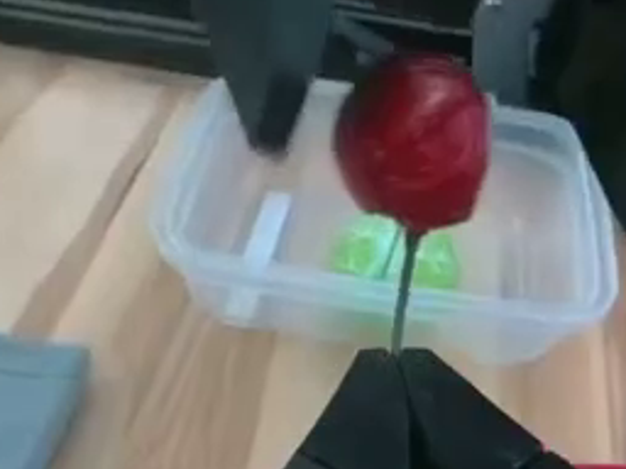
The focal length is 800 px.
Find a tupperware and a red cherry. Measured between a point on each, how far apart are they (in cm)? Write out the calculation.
Tupperware: at (548, 277), depth ~ 33.2 cm
Red cherry: at (412, 140), depth ~ 9.6 cm
Offset across the image ~ 9.0 cm
Depth offset = 33.2 - 9.6 = 23.6 cm
Straight-line distance = sqrt(offset across the image**2 + depth offset**2) = sqrt(9.0**2 + 23.6**2) = 25.3 cm
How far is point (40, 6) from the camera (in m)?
0.465
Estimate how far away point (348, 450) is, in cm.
7.4
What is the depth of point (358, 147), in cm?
10.1
